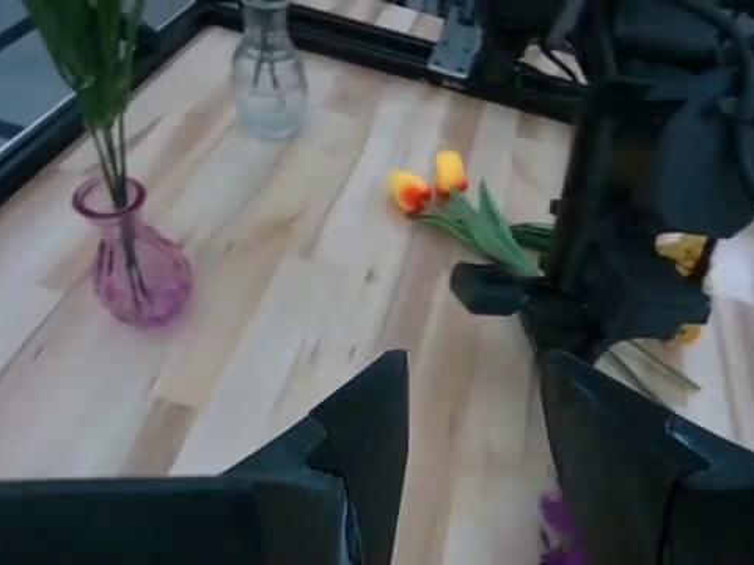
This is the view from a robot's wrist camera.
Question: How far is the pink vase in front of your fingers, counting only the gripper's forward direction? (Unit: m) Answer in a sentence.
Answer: The fingertips would draw even with the pink vase after a forward move of 0.211 m.

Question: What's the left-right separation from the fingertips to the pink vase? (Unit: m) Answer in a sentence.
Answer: Measured left/right from the fingertips, the pink vase sits 0.194 m to the left.

